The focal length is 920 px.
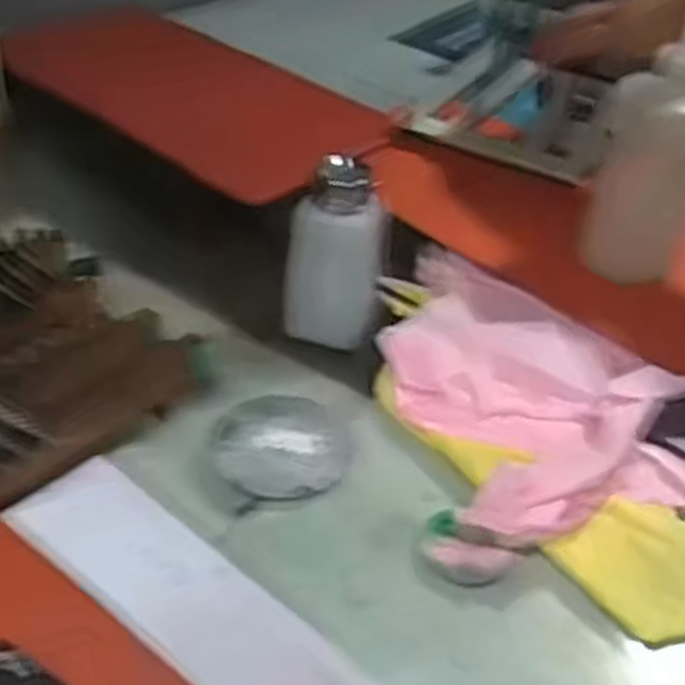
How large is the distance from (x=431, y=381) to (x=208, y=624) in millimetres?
217

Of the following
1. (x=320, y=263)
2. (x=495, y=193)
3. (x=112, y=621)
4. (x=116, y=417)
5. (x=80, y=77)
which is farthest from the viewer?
(x=80, y=77)

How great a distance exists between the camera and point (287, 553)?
509 mm

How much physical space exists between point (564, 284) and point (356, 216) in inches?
7.01

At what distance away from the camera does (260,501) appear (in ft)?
1.779

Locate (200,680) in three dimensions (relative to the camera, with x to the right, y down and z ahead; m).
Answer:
(-0.067, 0.161, 0.444)

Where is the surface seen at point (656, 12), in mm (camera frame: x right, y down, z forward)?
(237, -249, 690)

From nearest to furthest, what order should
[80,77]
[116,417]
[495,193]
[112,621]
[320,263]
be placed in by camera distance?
1. [112,621]
2. [116,417]
3. [320,263]
4. [495,193]
5. [80,77]

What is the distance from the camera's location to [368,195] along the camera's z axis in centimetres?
60.3

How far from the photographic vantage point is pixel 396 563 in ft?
1.660

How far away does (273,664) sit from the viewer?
1.489 ft

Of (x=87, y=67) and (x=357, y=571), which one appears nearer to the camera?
(x=357, y=571)

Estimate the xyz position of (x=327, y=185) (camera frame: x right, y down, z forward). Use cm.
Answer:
(-1.0, -10.0, 58.9)

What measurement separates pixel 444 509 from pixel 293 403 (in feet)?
0.420

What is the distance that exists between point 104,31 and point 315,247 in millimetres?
509

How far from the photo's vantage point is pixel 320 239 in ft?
1.980

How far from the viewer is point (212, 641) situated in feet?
1.513

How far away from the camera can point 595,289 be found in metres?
0.674

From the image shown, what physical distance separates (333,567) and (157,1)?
1.333 meters

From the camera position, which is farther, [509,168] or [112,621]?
[509,168]

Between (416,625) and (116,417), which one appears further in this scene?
(116,417)

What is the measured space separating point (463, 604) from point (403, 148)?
18.08 inches

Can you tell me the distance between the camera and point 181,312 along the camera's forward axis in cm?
67.4
